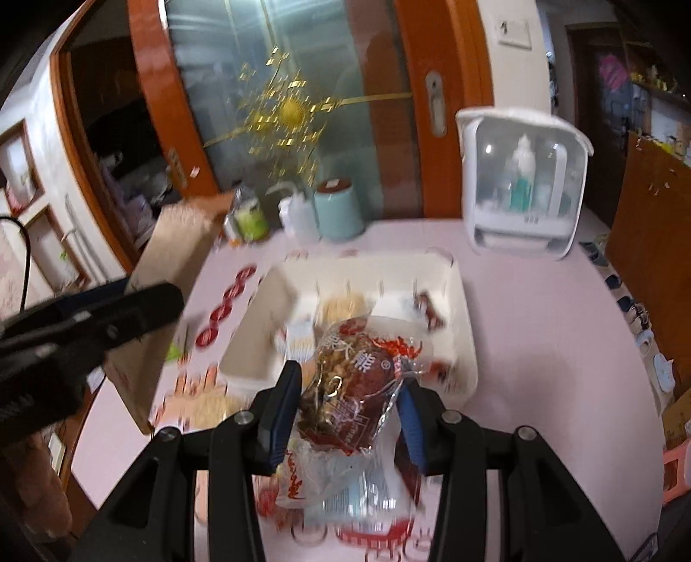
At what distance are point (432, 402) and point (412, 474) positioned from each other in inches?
9.22

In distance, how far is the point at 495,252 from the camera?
0.491 m

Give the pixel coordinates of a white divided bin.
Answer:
(458,311)

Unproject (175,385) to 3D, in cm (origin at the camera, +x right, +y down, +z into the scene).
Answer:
(-32.1, 16.5, 40.2)

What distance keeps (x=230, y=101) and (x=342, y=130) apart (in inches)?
13.02

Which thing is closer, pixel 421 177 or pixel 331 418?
pixel 331 418

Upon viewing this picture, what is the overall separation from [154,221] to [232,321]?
1.296 m

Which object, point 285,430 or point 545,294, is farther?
point 545,294

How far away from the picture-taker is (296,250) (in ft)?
2.128

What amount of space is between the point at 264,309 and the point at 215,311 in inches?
7.60

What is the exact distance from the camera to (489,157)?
14.68 inches

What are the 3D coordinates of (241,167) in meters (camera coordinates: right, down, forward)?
(-0.309, -0.386, 0.668)

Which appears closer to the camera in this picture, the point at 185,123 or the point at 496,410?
the point at 496,410

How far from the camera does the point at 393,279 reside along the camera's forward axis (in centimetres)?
44.4

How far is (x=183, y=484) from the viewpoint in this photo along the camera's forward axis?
5.0 cm

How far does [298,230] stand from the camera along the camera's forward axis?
0.638 meters

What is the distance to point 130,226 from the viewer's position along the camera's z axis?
1.082 m

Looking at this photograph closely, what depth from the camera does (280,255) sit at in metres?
0.649
